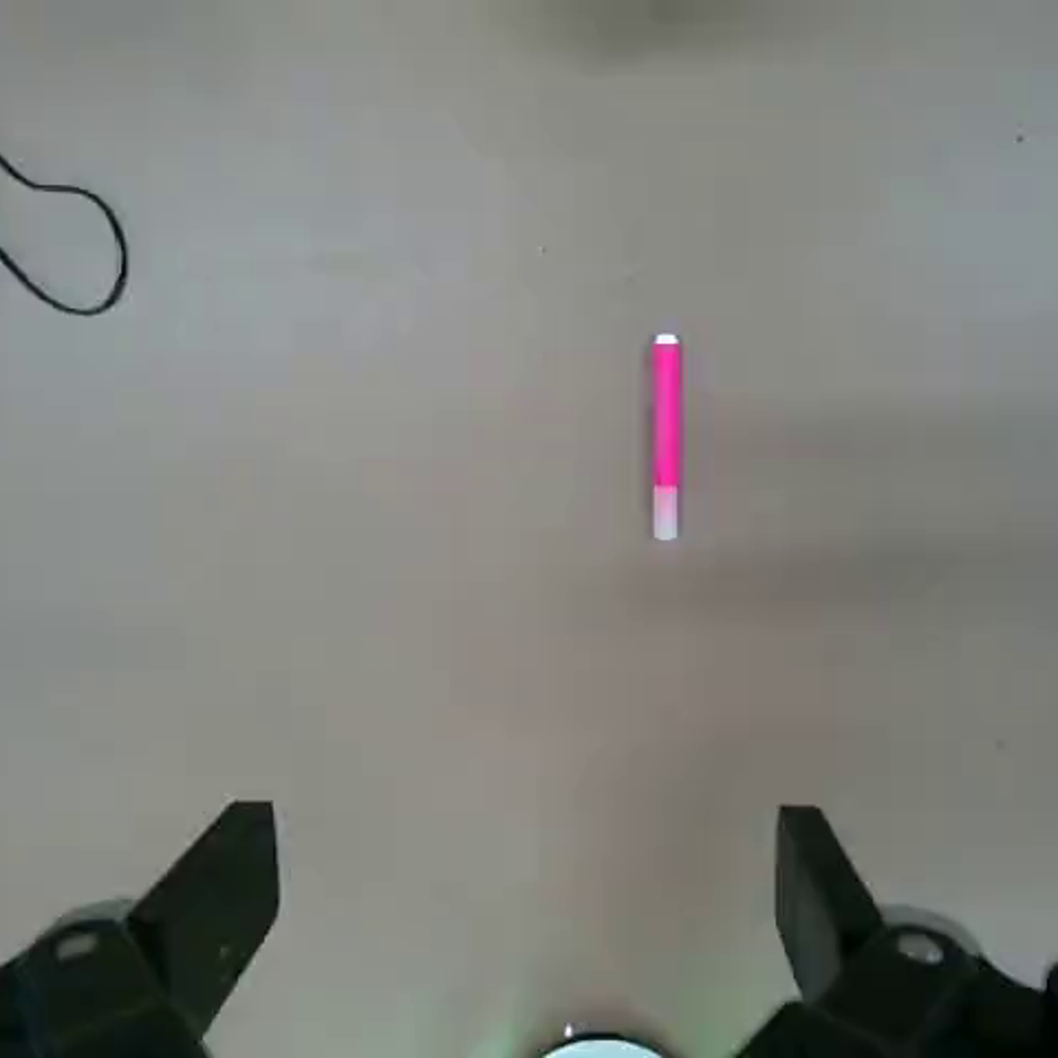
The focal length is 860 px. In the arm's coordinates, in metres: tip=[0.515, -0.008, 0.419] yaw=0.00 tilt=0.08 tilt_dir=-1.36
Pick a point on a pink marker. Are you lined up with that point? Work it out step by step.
Pink marker: pixel (668, 347)
Spot straight below the gripper: (565, 490)
Gap right in the image ~ 0.067 m
Gap up in the image ~ 0.092 m
Image right, in the arm's axes = (cos(yaw), sin(yaw)) = (cos(0.00), sin(0.00)) = (1.000, 0.000)
Image up, in the arm's axes = (-sin(yaw), cos(yaw)) = (0.000, 1.000)
Move = gap right * image right + gap up * image up = 0.067 * (1.000, 0.000) + 0.092 * (0.000, 1.000) = (0.067, 0.092) m
New position = tip + move = (0.515, -0.008) + (0.067, 0.092) = (0.582, 0.084) m
Distance to move = sqrt(0.067**2 + 0.092**2) = 0.114 m
Lined up (within 0.02 m)? 0.114 >= 0.02, so no
